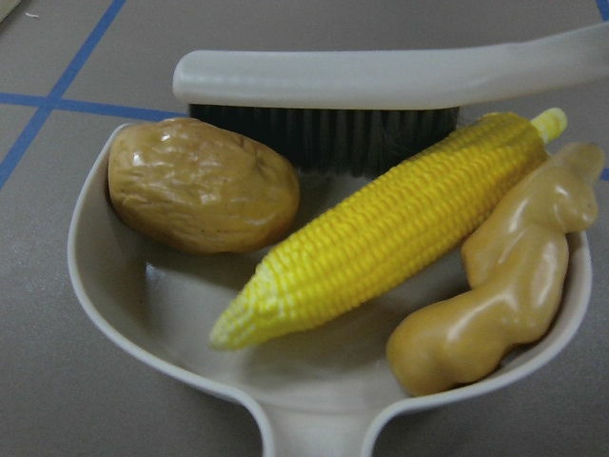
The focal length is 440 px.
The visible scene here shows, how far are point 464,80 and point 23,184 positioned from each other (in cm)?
24.3

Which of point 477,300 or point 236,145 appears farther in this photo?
point 236,145

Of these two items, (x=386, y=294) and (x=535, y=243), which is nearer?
(x=535, y=243)

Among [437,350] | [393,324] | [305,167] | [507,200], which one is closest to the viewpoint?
[437,350]

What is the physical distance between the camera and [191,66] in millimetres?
195

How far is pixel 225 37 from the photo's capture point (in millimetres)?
332

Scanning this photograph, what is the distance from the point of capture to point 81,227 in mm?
189

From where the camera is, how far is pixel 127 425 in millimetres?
187

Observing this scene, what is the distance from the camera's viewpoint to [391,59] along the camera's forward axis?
0.184m

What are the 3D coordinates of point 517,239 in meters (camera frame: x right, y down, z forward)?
(0.082, 0.003, 0.171)

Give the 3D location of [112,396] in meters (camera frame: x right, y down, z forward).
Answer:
(-0.084, 0.072, 0.193)

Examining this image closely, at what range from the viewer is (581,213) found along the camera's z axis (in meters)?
0.168

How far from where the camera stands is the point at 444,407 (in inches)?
7.55

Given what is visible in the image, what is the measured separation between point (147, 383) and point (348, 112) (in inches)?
6.22

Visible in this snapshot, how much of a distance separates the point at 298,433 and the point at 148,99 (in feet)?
0.786

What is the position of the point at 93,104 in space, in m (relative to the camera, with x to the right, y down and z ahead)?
(-0.140, -0.084, 0.292)

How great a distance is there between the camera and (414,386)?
6.70 inches

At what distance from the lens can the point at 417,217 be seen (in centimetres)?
18.2

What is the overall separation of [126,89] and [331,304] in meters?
0.221

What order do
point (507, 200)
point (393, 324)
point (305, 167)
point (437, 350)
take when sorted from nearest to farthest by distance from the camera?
point (437, 350)
point (507, 200)
point (393, 324)
point (305, 167)

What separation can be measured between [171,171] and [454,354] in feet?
0.443

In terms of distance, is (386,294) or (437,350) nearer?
(437,350)

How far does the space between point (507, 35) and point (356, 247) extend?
0.262 metres
